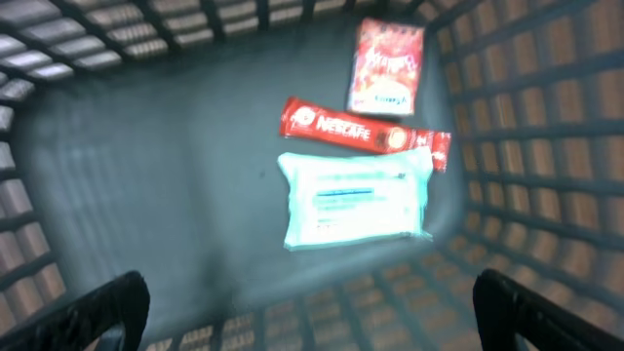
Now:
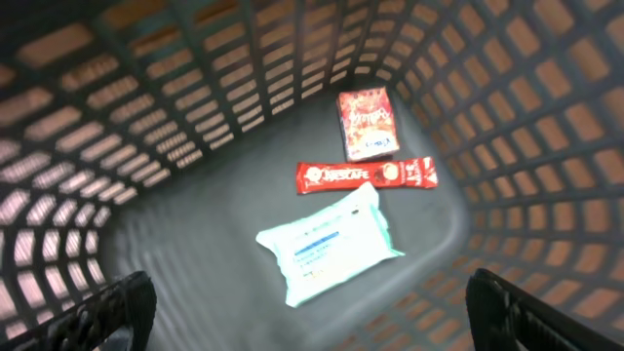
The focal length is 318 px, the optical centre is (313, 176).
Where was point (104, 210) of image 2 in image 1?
[21, 81]
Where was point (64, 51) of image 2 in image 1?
out of view
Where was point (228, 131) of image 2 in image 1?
[206, 24]
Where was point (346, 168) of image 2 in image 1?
[346, 119]
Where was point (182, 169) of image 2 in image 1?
[136, 58]
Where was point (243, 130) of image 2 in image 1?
[226, 29]
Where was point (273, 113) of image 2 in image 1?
[272, 19]
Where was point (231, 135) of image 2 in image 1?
[210, 31]
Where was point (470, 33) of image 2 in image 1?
out of view
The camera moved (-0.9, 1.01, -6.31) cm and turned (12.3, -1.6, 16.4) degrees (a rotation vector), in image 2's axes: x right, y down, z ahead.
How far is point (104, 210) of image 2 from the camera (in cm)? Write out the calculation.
Match in image 1: (21, 81)
Lens distortion: small
Corrected for the turn = (21, 81) rotated by (-12.3, 1.6, -16.4) degrees = (36, 233)
Disparity in x = 36 - 104 = -68 px
Pixels from centre = 36 - 313 = -277 px
Depth = (focal length * move right - pixels from centre * move ahead) / disparity = (318 * (-0.9) - (-277) * (-6.31)) / (-68) = (-286.2 - 1747.87) / (-68) = -2034.07 / (-68) = 29.9 cm
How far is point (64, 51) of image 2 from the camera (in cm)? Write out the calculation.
Match in image 1: out of view, so can't triangulate
Depth: about 14.3 cm
